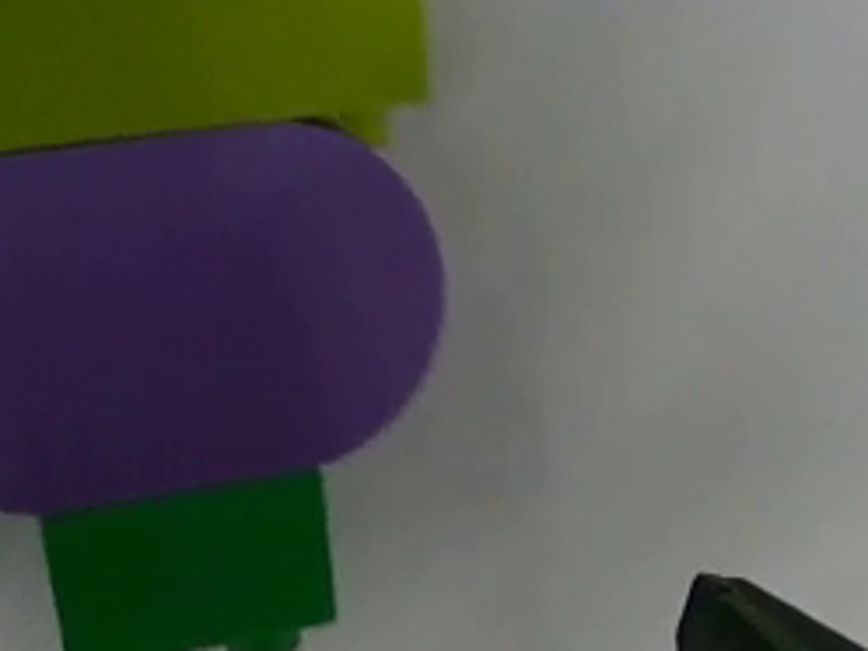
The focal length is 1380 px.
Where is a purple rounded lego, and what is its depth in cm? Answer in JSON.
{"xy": [169, 313], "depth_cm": 14.4}
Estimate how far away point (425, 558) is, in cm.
19.3
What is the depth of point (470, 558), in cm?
19.5
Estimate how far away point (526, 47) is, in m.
0.178
